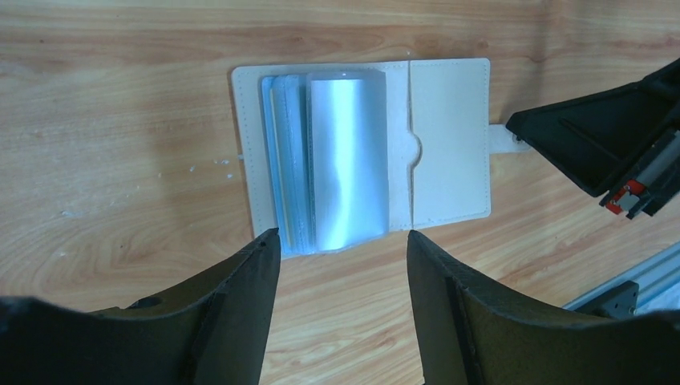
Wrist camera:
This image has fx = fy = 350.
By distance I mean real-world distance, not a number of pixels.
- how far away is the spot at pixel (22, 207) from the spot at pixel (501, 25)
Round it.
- about 0.29 m
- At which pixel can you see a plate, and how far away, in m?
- plate not visible
